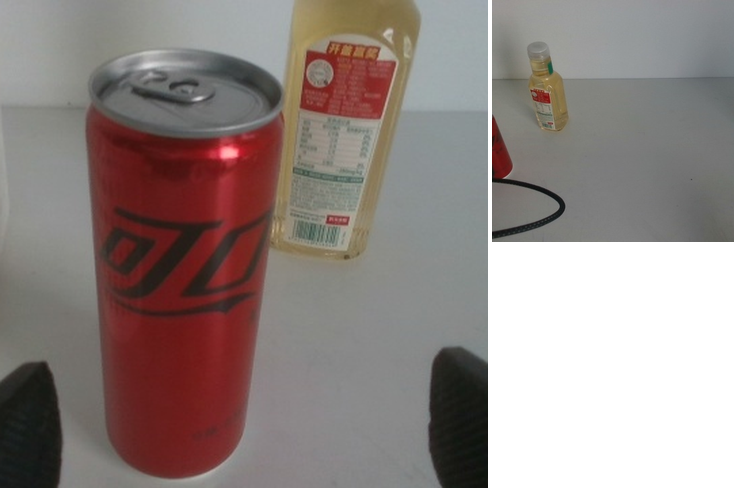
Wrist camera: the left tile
### move needed by the fingertips to reach the can @ (183, 258), gripper frame
Estimate: 1.5 centimeters to the left, 0.8 centimeters up and 5.5 centimeters forward.

